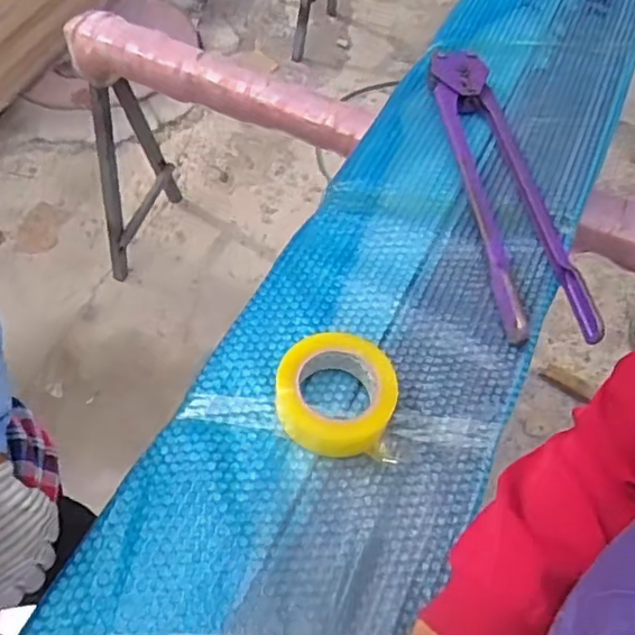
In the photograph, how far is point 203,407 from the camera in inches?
26.35

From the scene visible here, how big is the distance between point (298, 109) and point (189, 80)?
0.733 feet

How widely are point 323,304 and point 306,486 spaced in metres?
0.21

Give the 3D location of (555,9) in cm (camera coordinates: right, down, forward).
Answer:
(45.0, -58.1, 123.4)

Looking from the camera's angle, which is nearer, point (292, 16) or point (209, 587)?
point (209, 587)

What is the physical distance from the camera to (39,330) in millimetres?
1767

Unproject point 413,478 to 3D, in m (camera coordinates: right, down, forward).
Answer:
(0.094, 0.157, 0.638)

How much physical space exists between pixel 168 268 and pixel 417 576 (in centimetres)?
129.1

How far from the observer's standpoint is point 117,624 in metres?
0.55

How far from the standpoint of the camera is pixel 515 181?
35.69 inches

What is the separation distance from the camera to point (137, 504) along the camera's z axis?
60.4 centimetres

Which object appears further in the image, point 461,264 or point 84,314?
point 84,314

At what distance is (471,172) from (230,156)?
124.1cm

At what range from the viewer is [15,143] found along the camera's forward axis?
1874 millimetres

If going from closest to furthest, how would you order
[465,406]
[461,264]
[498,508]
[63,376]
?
[498,508] → [465,406] → [461,264] → [63,376]

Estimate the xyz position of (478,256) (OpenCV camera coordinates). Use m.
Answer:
(0.201, -0.076, 0.818)

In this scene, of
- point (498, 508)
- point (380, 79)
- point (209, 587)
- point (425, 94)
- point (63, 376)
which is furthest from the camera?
point (380, 79)

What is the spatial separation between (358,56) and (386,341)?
6.562 feet

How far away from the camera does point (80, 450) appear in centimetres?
142.3

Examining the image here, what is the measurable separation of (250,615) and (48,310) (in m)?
1.41

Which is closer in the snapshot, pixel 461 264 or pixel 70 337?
pixel 461 264

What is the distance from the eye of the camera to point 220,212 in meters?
1.89

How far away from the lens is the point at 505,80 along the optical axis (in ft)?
3.50
